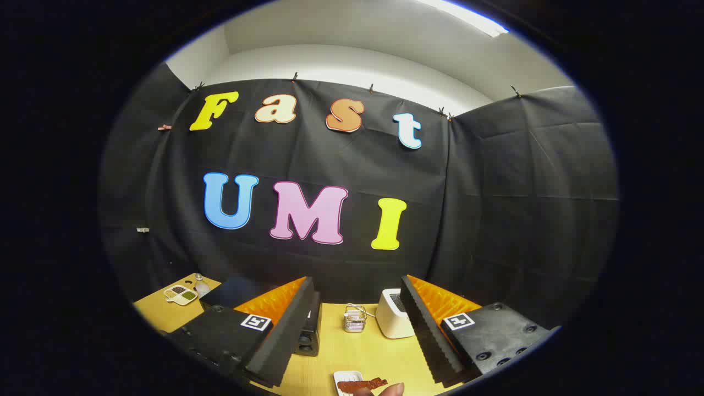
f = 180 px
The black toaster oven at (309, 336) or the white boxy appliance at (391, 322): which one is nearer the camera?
Going with the black toaster oven.
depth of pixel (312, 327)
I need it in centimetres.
That's 32.6 cm.
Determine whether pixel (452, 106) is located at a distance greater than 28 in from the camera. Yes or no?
yes
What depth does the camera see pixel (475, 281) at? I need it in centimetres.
69.5 cm, roughly.
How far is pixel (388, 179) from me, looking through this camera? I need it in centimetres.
About 90.2 cm from the camera.
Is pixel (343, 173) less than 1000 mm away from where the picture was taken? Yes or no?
yes
